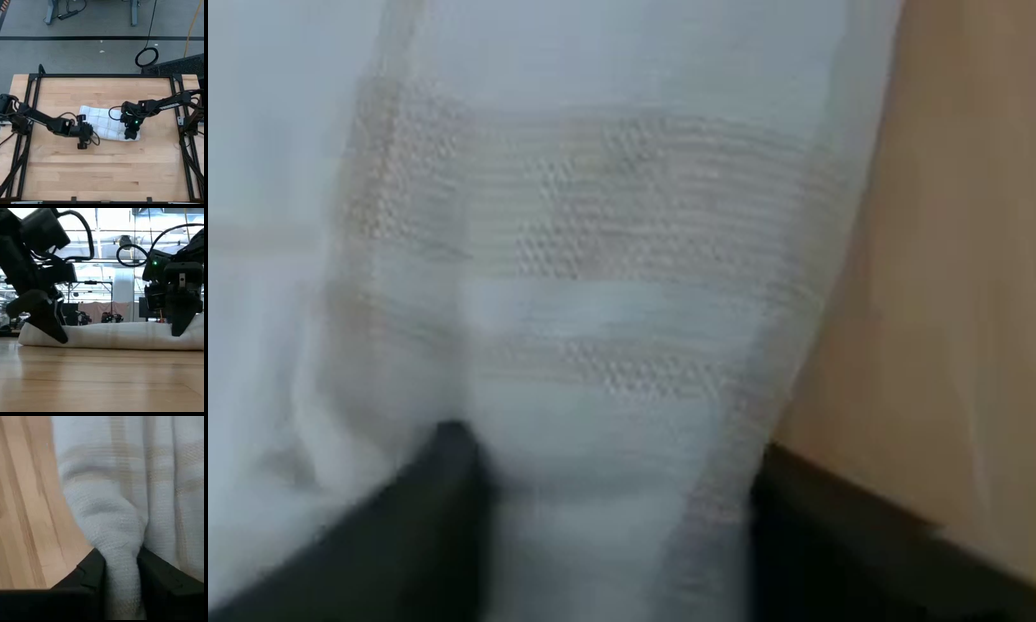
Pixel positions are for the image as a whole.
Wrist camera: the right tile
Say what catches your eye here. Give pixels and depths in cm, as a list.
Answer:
- towel (466, 255): 11.3 cm

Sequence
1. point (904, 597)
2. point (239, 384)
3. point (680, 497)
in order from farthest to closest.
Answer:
point (239, 384) → point (680, 497) → point (904, 597)

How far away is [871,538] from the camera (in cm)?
7.5

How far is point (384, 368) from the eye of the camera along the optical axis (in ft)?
0.380

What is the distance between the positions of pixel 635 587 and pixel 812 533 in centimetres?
2.8

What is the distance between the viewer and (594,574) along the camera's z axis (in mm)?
99

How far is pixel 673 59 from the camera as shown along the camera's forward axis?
110mm

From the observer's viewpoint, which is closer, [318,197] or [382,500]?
[382,500]

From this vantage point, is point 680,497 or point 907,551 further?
point 680,497

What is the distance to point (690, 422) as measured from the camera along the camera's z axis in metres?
0.101

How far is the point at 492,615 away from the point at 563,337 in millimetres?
36

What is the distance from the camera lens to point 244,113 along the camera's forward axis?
0.137 metres

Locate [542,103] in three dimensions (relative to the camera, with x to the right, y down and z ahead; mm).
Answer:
(-11, -28, 113)

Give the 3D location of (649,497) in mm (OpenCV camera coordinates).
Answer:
(3, 23, 100)

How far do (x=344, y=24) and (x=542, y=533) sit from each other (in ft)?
0.296

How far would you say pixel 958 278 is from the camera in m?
0.116

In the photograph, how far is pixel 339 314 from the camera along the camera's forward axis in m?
0.117

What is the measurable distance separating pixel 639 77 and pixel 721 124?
0.040 feet
